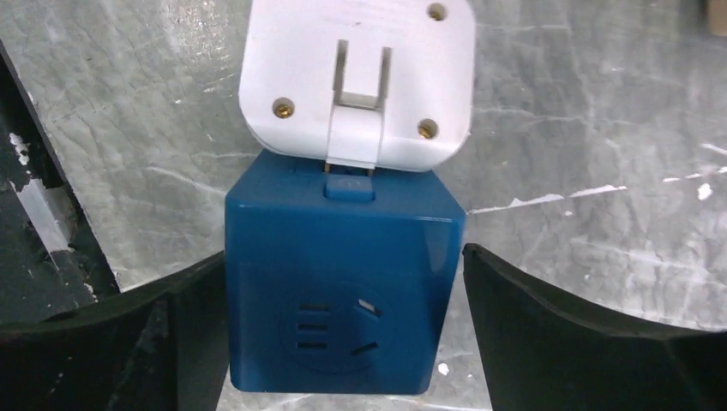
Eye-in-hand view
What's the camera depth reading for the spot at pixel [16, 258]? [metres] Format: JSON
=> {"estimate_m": 0.145}
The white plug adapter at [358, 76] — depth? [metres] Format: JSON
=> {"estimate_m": 0.103}
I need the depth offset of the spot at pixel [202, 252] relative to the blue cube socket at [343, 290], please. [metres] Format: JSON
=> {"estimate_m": 0.057}
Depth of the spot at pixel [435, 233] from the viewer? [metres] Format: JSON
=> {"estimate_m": 0.091}
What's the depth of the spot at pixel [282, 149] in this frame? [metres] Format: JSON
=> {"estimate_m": 0.105}
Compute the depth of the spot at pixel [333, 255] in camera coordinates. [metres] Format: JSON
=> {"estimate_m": 0.092}
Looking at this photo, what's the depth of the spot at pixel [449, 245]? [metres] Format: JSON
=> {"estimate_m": 0.093}
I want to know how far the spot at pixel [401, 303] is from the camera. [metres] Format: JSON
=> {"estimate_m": 0.098}
